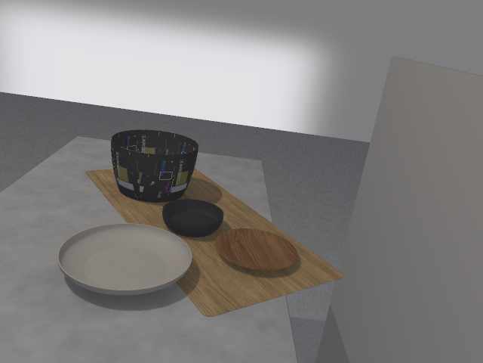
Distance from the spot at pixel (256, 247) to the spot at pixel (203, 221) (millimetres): 135
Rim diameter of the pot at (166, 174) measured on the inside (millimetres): 196
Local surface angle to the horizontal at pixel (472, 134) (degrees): 90
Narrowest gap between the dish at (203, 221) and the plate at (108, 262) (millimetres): 37
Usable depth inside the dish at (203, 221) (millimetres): 27
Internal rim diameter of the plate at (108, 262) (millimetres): 207
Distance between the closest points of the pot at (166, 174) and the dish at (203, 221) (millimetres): 51
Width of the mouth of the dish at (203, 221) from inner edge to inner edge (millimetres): 122
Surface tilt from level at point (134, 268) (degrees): 0
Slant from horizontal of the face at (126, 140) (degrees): 86
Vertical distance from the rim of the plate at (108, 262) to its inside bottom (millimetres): 27
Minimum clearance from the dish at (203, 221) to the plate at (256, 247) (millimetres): 16
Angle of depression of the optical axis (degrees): 20
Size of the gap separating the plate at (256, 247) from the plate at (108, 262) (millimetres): 58
